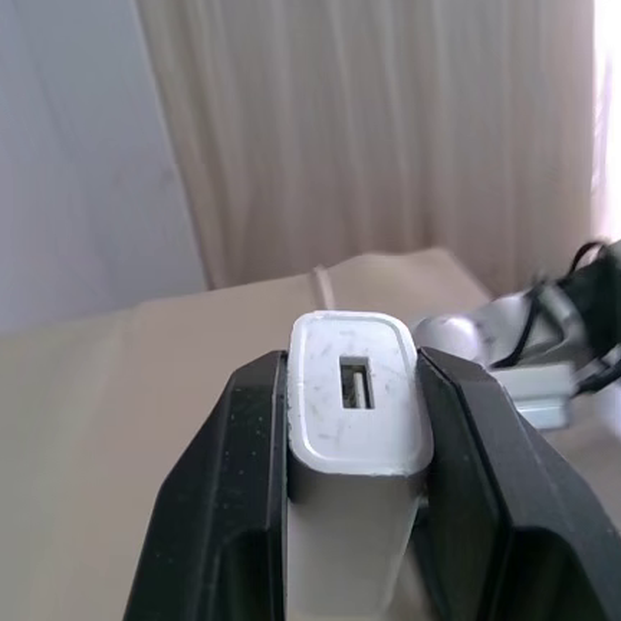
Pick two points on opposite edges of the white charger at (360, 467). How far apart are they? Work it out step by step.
Real size ≈ 5.5 cm
Edge pixels: (360, 312), (360, 613)
Size in pixels = 613 − 312 = 301 px
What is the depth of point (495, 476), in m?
0.064
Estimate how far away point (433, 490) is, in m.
0.082
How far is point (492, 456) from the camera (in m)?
0.066
